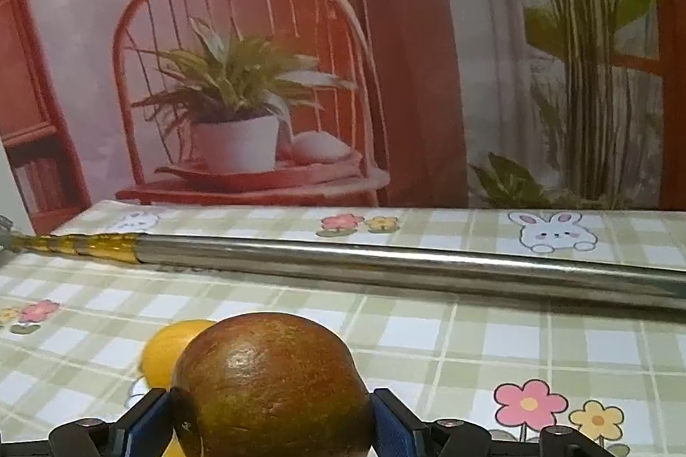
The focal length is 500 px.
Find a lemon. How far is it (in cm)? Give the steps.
Position in the image: (168, 341)
Endpoints: (146, 381), (189, 319)
Size in pixels = sqrt((189 - 146)**2 + (381 - 319)**2) = 75 px
True size ~ 4.3 cm
Depth = focal length * true size / size in pixels = 500 * 4.3 / 75 = 28.7 cm
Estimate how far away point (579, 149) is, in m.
0.560
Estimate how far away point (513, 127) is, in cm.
58.6
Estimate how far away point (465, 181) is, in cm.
65.4
